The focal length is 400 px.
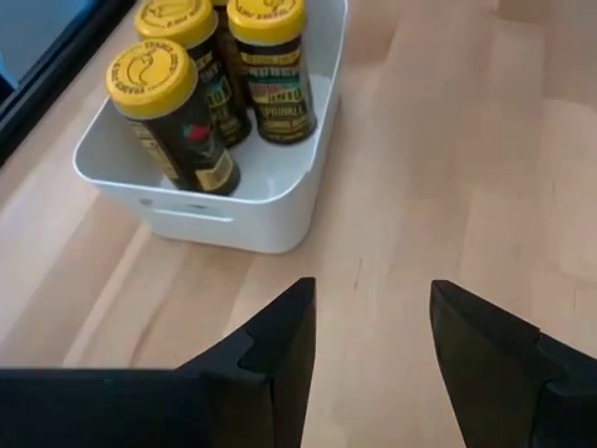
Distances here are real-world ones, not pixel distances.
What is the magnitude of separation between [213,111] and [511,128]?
23.7 cm

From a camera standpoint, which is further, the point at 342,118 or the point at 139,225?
the point at 342,118

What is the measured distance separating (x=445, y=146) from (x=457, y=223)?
71 mm

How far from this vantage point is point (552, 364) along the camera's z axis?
0.059 metres

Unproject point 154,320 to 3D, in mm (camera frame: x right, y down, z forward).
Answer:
(-95, 64, 275)

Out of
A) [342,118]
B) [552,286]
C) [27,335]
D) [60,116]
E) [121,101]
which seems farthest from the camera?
[60,116]

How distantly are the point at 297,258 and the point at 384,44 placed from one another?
0.772 feet

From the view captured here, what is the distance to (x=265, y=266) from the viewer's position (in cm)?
28.4

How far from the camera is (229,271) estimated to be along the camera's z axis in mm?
285

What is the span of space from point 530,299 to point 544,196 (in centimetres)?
8.4

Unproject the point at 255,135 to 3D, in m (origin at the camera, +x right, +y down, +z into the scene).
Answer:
(-0.035, -0.074, 0.339)

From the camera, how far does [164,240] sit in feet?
0.999

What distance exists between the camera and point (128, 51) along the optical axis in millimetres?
234

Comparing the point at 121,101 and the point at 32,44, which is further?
the point at 32,44

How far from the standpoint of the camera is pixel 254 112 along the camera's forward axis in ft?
1.131

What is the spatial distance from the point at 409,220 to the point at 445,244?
0.031m

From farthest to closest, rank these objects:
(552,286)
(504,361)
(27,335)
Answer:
(27,335), (552,286), (504,361)

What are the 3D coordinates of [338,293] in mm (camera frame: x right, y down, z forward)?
(27, 46, 269)

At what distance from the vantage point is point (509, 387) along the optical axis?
6.3 centimetres

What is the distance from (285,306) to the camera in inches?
3.37

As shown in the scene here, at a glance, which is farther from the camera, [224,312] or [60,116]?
[60,116]

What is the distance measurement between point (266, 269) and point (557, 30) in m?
0.357

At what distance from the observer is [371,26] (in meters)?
0.397
